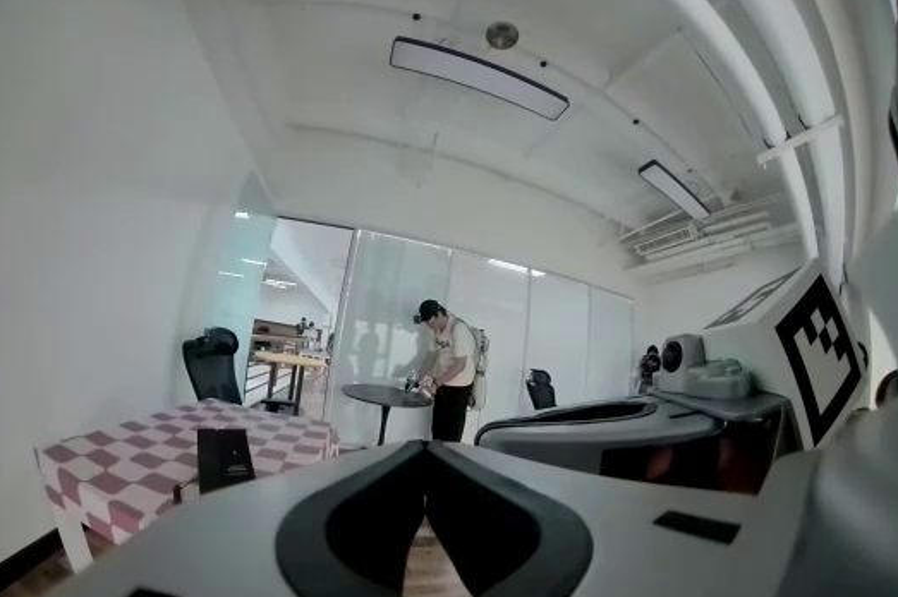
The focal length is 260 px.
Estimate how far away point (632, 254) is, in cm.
362.9
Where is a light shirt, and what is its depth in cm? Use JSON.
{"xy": [454, 343], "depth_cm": 217.8}
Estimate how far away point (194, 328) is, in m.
1.53
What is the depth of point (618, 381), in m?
3.30
